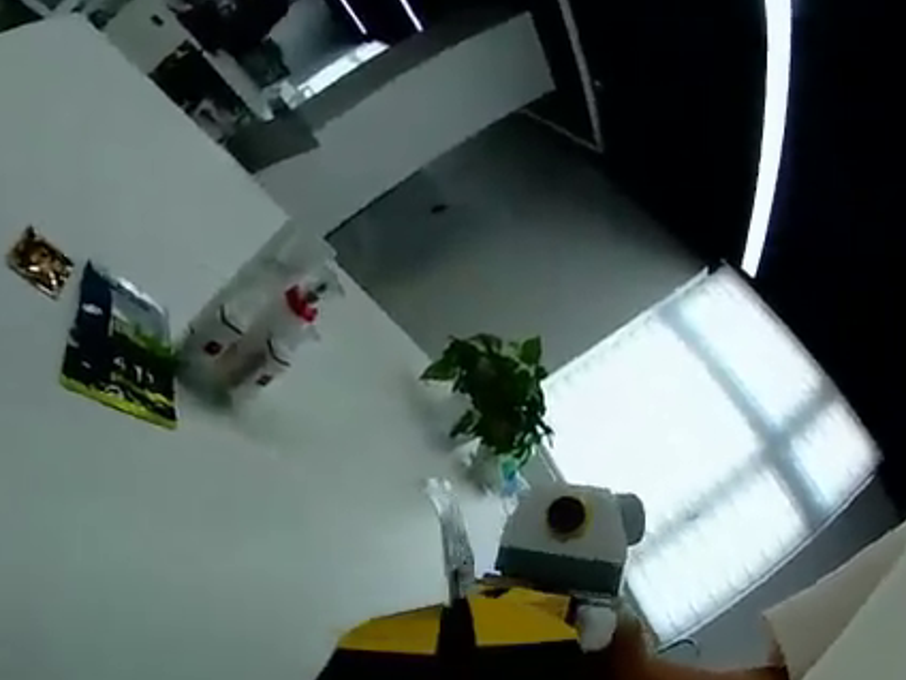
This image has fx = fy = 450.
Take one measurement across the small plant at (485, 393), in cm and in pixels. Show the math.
True size: about 34.6 cm
Edges: (479, 334), (492, 451)
Size in pixels = sqrt((492 - 479)^2 + (451 - 334)^2) = 118 px
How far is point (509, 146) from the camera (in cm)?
352.3
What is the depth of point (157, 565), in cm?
23.7
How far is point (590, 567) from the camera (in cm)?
23.0
